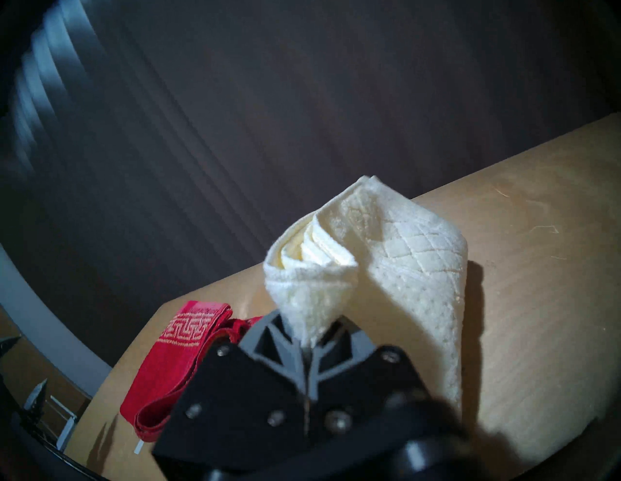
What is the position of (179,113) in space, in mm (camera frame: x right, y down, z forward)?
(-527, -518, 900)

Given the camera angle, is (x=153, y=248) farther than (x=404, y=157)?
Yes

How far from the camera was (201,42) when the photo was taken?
0.743m

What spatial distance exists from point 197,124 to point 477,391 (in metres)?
1.119

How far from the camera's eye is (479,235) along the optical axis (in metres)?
0.233

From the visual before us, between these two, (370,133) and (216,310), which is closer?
(216,310)

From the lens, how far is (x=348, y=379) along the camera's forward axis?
0.066 metres

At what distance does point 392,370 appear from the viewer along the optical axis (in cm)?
6.8

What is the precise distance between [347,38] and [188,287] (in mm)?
1569

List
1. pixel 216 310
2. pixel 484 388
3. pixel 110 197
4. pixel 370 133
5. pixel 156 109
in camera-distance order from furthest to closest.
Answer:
pixel 110 197 > pixel 156 109 > pixel 370 133 > pixel 216 310 > pixel 484 388

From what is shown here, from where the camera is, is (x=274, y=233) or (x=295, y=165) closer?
(x=295, y=165)

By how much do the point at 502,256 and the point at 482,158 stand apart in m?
0.770

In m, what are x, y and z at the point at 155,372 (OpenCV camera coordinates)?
(-0.197, 0.174, 0.272)

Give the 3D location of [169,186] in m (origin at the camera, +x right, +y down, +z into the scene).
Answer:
(-0.671, -0.256, 1.102)

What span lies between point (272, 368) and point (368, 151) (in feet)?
2.900

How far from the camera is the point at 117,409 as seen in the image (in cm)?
33.6

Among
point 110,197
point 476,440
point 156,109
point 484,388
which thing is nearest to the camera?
point 476,440

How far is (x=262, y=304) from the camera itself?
1.204 ft

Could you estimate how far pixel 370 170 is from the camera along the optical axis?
881 mm

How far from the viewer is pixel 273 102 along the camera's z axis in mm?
821

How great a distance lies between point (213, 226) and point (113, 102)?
763mm

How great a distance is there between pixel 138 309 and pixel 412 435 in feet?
7.941

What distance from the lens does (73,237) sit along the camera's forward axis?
5.142 feet
